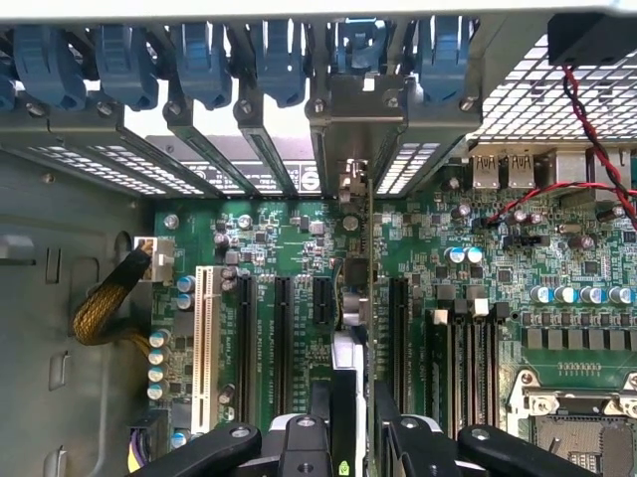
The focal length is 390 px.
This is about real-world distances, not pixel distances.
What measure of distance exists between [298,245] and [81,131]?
0.124 m

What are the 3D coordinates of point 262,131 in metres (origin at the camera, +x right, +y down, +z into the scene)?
(-0.016, -0.033, 0.115)

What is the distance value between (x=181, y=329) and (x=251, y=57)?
15.9 centimetres

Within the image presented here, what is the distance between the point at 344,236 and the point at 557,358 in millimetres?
131

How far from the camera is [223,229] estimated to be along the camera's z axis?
0.220 meters

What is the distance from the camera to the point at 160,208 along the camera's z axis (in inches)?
8.73

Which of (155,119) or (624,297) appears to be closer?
(155,119)

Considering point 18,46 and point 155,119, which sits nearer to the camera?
point 18,46

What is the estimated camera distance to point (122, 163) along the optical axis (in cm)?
14.9

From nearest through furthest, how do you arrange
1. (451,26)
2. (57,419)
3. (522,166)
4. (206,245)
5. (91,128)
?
(451,26), (91,128), (57,419), (522,166), (206,245)

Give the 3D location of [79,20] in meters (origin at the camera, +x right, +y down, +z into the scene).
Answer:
(-0.043, -0.040, 0.070)

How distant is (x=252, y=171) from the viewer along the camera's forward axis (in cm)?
17.0

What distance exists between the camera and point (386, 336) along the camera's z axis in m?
0.211

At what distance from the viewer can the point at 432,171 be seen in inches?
6.36

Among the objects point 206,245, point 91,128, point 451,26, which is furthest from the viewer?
point 206,245

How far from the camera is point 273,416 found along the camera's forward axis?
0.210 metres

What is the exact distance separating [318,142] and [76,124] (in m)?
0.071

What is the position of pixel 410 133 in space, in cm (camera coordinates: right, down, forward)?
(2.7, -3.2, 11.3)

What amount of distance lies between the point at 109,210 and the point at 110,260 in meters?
0.025

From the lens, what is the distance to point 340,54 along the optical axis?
0.334ft

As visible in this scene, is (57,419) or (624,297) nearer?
(57,419)

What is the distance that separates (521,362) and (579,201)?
89 mm

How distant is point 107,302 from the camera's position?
0.500ft
